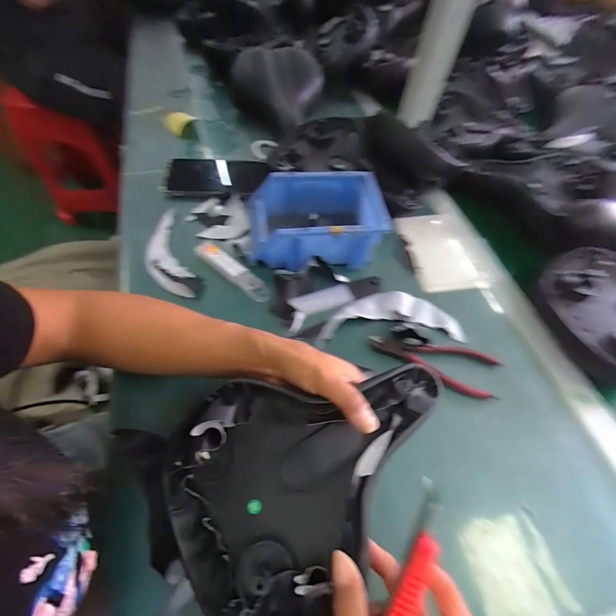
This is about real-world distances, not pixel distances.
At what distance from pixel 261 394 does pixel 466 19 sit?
59.2cm

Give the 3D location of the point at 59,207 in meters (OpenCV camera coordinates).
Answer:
(-1.157, -0.467, 1.453)

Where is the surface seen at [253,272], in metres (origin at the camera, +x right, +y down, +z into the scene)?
(-0.073, -0.048, 0.421)

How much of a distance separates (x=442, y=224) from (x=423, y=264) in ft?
0.343

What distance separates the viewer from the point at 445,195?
0.534m

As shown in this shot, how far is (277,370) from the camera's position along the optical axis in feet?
0.944

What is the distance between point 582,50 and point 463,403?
1.250 metres

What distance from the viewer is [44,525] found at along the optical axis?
0.606ft

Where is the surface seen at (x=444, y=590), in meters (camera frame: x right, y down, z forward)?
(0.083, 0.172, 0.189)

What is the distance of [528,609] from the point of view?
0.264m

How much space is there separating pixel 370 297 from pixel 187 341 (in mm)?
239

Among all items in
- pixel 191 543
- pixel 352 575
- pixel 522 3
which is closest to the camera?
pixel 352 575

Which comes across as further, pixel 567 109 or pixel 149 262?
pixel 567 109

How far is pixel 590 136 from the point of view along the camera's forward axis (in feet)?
2.036

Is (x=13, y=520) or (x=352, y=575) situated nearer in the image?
(x=13, y=520)

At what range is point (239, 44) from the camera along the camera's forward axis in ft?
2.603

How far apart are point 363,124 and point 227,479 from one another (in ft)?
1.827

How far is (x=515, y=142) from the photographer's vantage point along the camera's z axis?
2.058 ft

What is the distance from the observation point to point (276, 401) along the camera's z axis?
0.268 meters

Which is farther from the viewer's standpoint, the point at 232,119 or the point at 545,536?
the point at 232,119

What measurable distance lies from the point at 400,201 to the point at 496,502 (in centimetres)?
40.5

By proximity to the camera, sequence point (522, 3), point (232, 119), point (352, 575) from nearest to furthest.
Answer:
point (352, 575)
point (232, 119)
point (522, 3)

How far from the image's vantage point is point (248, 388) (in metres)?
0.268
